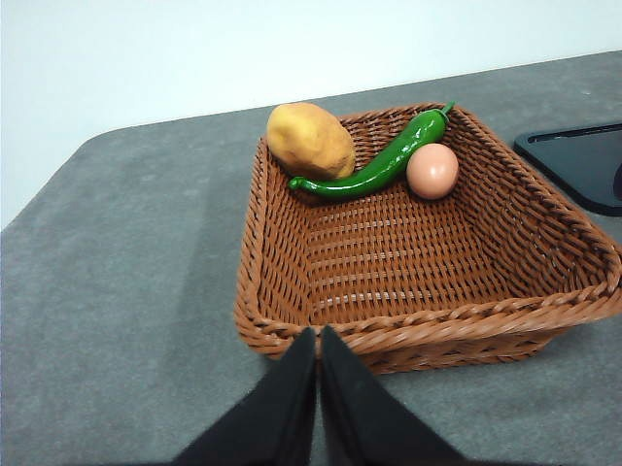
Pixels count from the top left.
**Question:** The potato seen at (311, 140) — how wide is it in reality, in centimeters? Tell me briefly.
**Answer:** The width across the potato seen at (311, 140) works out to 7.5 centimeters.

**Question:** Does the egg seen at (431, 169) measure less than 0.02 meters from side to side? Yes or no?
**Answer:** No

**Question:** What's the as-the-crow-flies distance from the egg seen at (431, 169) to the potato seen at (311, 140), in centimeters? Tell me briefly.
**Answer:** The egg seen at (431, 169) and the potato seen at (311, 140) are 10.1 centimeters apart.

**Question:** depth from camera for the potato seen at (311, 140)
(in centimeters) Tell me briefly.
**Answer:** The potato seen at (311, 140) sits 35.7 centimeters from the camera.

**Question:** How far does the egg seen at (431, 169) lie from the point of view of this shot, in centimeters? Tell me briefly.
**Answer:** The egg seen at (431, 169) sits 36.1 centimeters from the camera.

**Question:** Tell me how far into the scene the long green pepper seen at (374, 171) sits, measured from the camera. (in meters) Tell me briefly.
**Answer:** From the lens, the long green pepper seen at (374, 171) is about 0.392 meters away.

